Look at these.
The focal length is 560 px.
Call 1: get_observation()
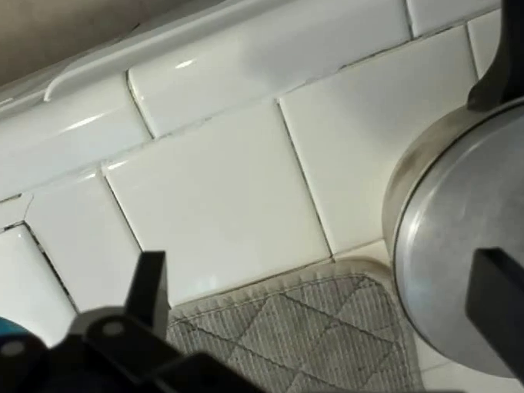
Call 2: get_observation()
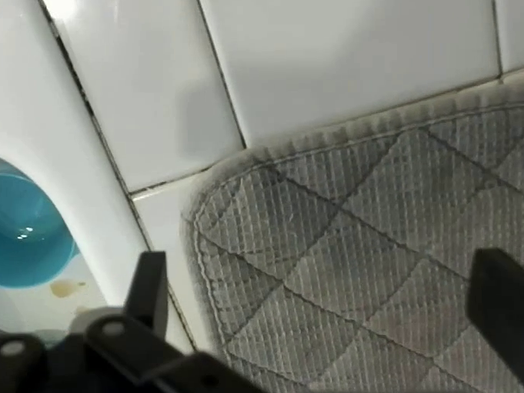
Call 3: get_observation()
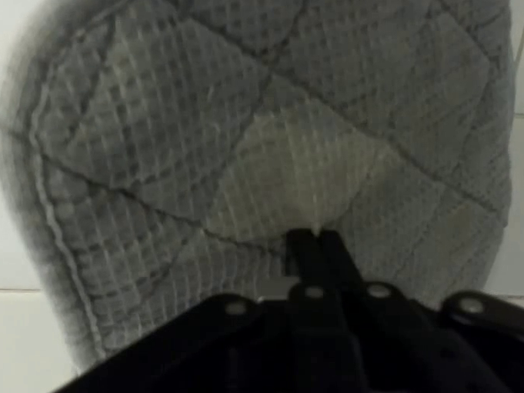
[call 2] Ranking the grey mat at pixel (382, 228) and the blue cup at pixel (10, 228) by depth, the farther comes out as the blue cup.
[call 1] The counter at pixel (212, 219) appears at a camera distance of 34.6 cm.
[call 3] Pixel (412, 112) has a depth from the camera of 17.0 cm.
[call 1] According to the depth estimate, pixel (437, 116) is 33.6 cm from the camera.
